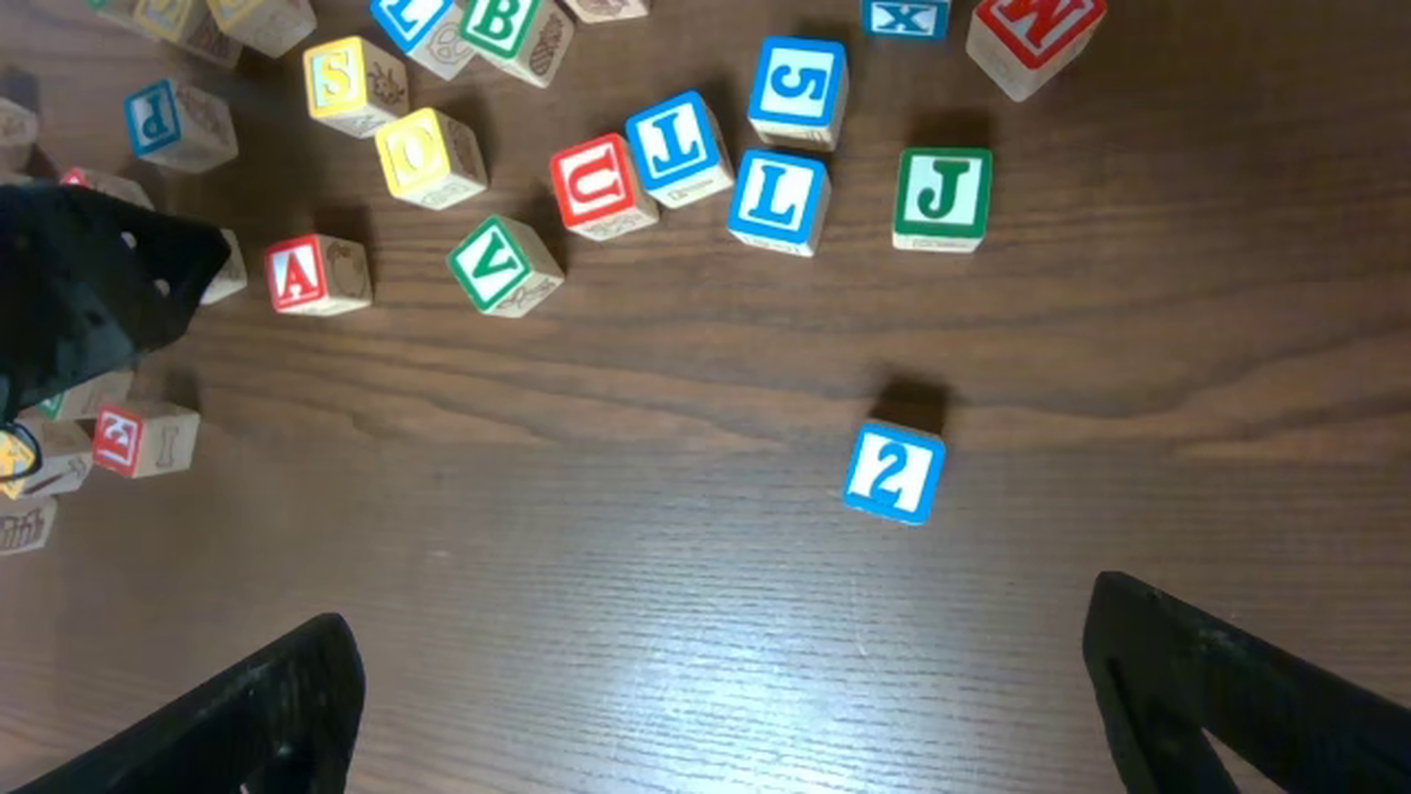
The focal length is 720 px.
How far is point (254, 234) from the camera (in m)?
0.353
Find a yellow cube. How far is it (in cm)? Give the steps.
Pixel: (428, 146)
Edges: (416, 114), (446, 206)
Size in pixels = sqrt((446 - 416)**2 + (206 - 114)**2) = 97 px
Actual size ~ 3.9 cm
Distance from the camera = focal length * actual size / size in pixels = 720 * 3.9 / 97 = 28.9 cm
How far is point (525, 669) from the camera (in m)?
0.322
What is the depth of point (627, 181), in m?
0.269
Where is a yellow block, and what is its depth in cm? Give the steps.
Pixel: (336, 65)
Edges: (333, 43), (339, 114)
Size in pixels = sqrt((339 - 333)**2 + (114 - 43)**2) = 71 px
Actual size ~ 2.9 cm
Distance from the camera = focal length * actual size / size in pixels = 720 * 2.9 / 71 = 29.4 cm
